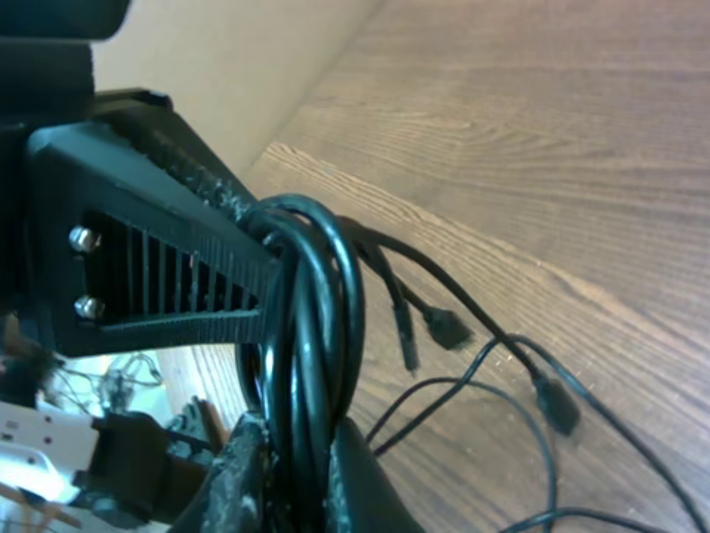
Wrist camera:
lateral offset of the plug seen at [552, 397] from the gripper fingers, in inches? No need to be exact.
Answer:
7 to the right
how far do the fingers have to go forward to get to the plug seen at [552, 397]
(in inches) No need to be exact. Number only.
Answer:
8
